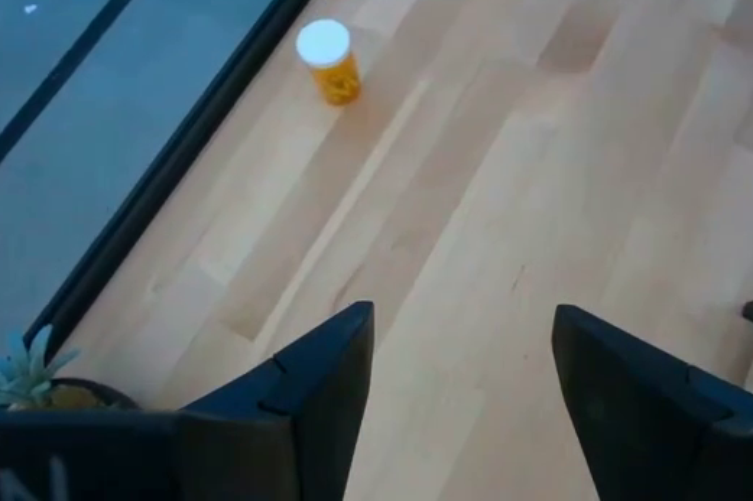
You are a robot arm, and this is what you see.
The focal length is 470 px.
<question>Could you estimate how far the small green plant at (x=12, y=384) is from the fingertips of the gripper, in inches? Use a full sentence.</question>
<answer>The distance from the fingertips to the small green plant at (x=12, y=384) is 13.8 inches.</answer>
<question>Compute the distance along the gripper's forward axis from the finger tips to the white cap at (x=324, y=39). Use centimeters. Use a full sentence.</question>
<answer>Ignoring sideways offset, the white cap at (x=324, y=39) is ahead of the fingertips along the gripper's axis by 33.0 centimeters.</answer>
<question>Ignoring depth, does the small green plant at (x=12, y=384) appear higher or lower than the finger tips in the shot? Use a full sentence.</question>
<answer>The small green plant at (x=12, y=384) is lower in the shot.</answer>
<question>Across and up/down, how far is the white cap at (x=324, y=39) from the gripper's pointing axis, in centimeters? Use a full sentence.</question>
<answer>The sideways and vertical offset from the gripper's axis to the white cap at (x=324, y=39) is 9.4 centimeters left and 8.4 centimeters up.</answer>
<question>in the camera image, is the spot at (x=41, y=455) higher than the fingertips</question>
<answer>No.</answer>
